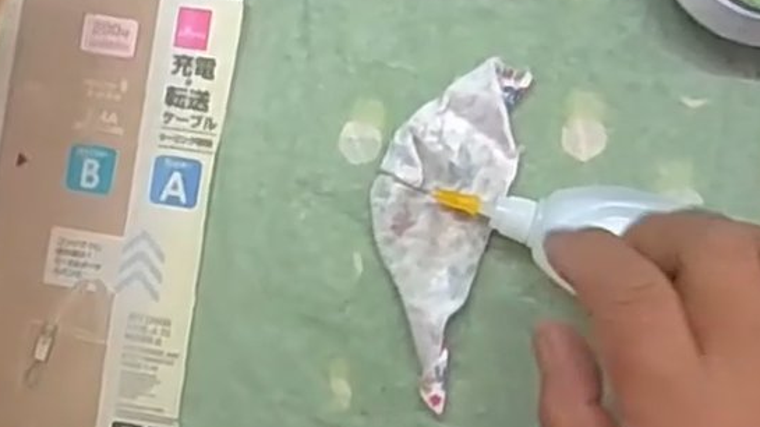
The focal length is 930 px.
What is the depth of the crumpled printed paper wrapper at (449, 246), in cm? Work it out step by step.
Endpoints: (528, 71), (425, 406)
True size ≈ 13.6 cm
Apparent size = √((528 − 425)² + (406 − 71)²) = 350 px
Depth = focal length × true size ÷ apparent size = 930 × 13.6 ÷ 350 = 36.1 cm
